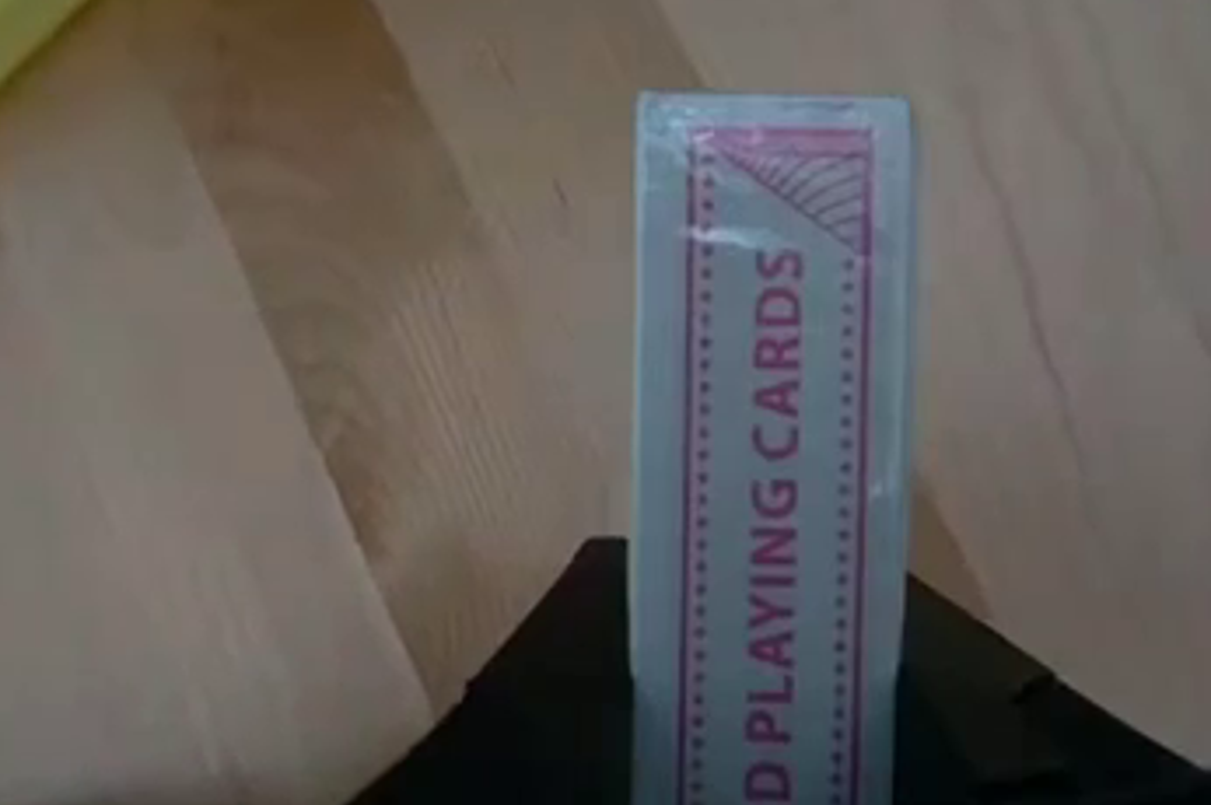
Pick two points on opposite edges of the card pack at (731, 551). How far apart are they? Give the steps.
True span ≈ 1.8 cm
Edge pixels: (631, 551), (904, 553)
Apparent span = √((904 − 631)² + (553 − 551)²) = 273 px
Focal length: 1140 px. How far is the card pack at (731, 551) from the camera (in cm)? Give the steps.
Depth = focal length × true span / apparent span = 1140 × 1.8 / 273 = 7.5 cm
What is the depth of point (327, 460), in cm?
19.8
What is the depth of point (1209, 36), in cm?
17.0
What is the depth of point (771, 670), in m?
0.076
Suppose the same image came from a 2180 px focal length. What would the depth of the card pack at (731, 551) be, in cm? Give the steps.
Depth = focal length × true span / apparent span = 2180 × 1.8 / 273 = 14.4 cm
